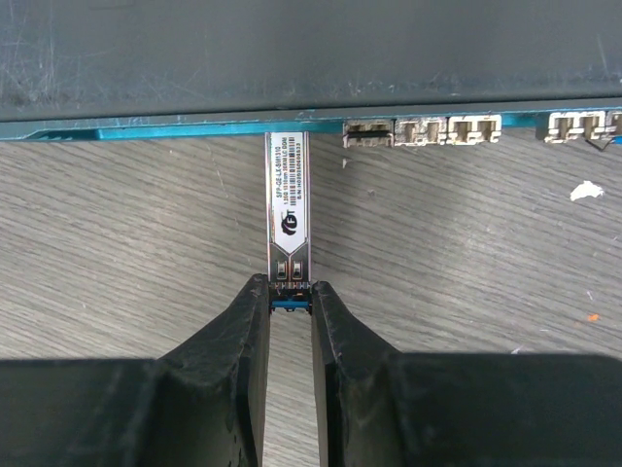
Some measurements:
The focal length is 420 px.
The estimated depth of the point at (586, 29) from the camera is 97mm.
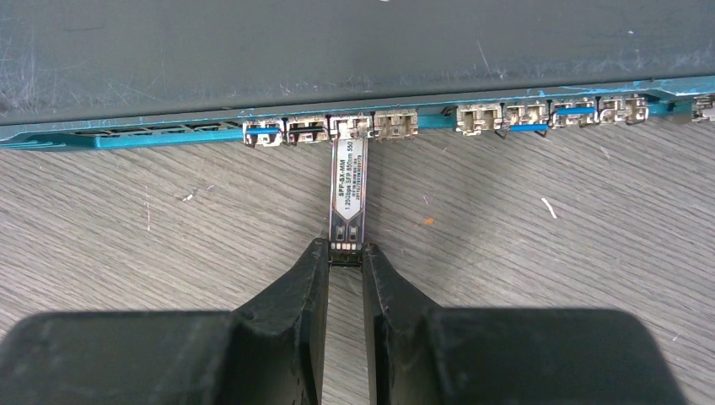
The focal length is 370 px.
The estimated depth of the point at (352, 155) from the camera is 135mm.
